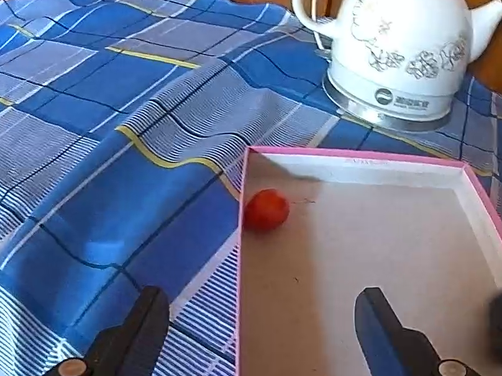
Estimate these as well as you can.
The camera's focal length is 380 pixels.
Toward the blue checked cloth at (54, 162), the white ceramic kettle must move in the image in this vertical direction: down.
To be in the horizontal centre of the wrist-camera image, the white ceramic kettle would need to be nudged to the left.
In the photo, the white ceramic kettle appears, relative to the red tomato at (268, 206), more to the right.
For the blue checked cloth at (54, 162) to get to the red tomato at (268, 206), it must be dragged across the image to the right.
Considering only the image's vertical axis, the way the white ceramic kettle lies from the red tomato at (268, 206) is up.
